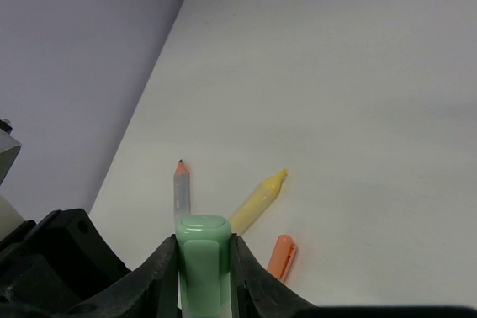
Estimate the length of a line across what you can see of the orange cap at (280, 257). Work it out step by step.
Physical size ~ 1.9 cm
Edge pixels: (272, 254), (292, 261)
Apparent size = sqrt((292 - 272)**2 + (261 - 254)**2) = 21 px
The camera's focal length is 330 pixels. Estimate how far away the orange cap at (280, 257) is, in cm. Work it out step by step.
Distance = focal length * physical size / apparent size = 330 * 1.9 / 21 = 29.9 cm
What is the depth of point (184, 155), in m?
0.475
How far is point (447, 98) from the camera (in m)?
0.255
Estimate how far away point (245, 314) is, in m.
0.076
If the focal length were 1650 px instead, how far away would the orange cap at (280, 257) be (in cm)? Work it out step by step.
Distance = focal length * physical size / apparent size = 1650 * 1.9 / 21 = 149.3 cm
